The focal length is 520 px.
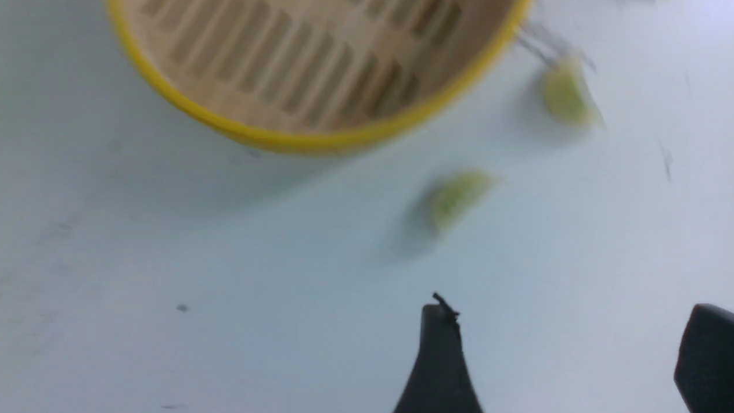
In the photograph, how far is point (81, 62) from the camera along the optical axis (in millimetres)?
326

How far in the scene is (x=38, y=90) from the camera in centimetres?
32.3

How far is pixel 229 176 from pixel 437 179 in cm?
13.0

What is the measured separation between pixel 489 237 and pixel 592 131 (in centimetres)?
9.7

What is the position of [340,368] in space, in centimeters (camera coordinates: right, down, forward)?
(-1.6, 10.0, 32.1)

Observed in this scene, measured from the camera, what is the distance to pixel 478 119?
34.0 cm

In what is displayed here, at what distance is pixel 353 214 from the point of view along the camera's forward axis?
328mm

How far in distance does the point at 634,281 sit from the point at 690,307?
40 mm

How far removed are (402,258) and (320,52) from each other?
133 millimetres

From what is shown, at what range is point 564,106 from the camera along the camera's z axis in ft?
1.119

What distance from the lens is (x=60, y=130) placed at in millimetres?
322

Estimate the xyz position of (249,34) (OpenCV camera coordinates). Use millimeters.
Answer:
(-68, -99, 305)

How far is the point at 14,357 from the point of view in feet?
1.018

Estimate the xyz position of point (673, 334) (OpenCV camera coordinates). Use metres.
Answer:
(0.063, 0.026, 0.108)

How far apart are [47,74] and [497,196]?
0.950 ft

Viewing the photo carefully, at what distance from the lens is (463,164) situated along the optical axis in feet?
1.101

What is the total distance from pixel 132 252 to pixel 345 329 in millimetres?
138

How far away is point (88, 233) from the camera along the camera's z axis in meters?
0.318
